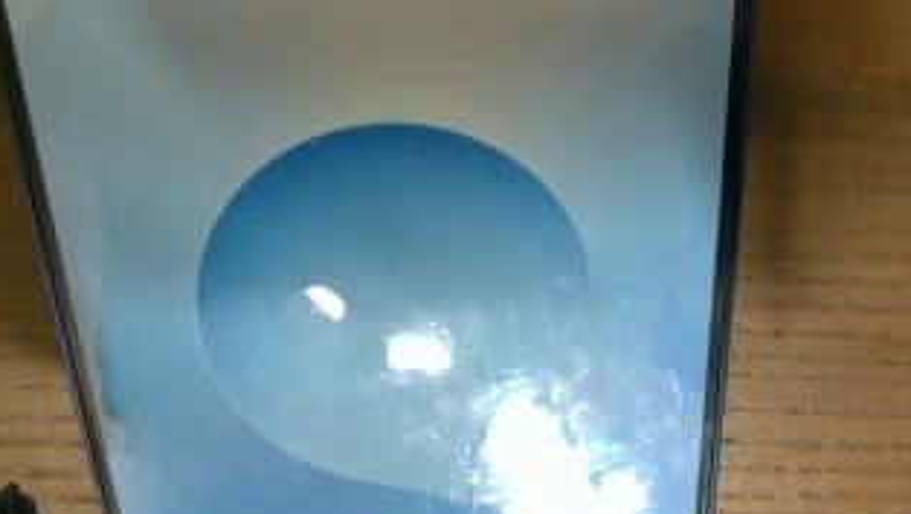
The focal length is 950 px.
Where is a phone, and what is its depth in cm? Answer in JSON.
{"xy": [375, 42], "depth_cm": 9.4}
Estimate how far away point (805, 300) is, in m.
0.119
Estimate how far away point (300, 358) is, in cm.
10.8
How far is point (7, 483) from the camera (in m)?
0.123
